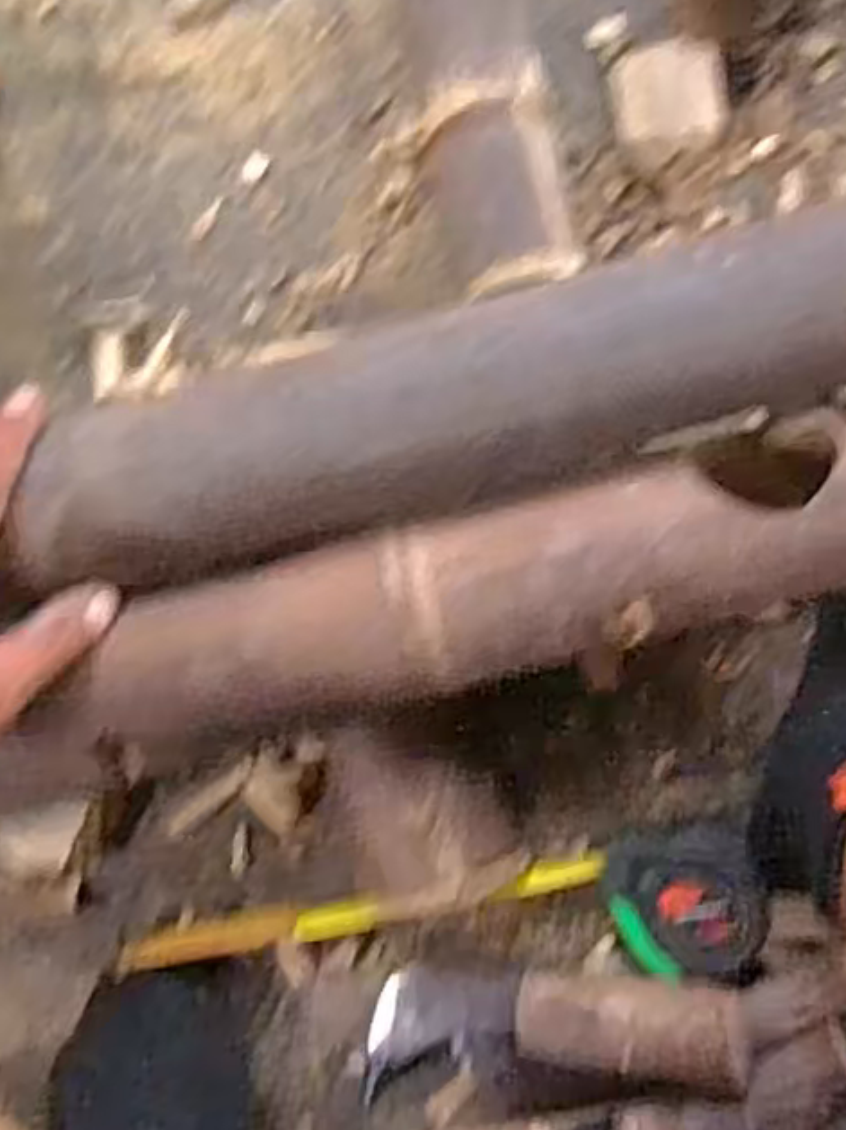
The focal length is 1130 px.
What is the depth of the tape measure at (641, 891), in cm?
57.6
